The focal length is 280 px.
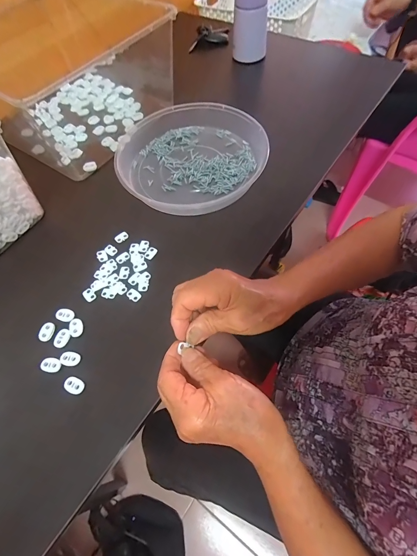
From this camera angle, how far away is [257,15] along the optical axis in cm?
55.8

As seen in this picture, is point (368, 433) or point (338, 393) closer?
point (368, 433)

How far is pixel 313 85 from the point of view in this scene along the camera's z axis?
678 mm

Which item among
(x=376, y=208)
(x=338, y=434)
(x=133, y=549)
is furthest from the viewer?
(x=376, y=208)

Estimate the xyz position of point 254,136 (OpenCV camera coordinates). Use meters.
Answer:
(0.076, -0.233, 0.465)

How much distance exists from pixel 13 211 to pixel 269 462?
434 millimetres

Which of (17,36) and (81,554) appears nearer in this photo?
(17,36)

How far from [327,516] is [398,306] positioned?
190 millimetres

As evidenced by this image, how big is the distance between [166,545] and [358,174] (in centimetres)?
135.2

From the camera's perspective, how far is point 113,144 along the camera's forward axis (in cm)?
51.0

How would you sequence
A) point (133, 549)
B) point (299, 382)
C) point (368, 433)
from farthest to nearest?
1. point (133, 549)
2. point (299, 382)
3. point (368, 433)

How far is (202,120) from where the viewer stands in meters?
0.51

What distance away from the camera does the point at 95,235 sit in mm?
426

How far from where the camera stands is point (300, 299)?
0.897 feet

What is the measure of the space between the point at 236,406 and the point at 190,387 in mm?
39

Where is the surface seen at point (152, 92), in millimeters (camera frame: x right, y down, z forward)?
(-113, -377, 573)

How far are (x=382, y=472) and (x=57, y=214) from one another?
0.51 metres

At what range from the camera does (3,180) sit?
35.9cm

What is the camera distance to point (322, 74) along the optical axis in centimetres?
65.4

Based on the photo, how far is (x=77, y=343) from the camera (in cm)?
33.5

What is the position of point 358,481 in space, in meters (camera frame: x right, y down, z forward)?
(0.126, 0.171, 0.237)

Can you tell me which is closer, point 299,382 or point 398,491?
point 398,491

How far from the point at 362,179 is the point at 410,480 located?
108.9cm
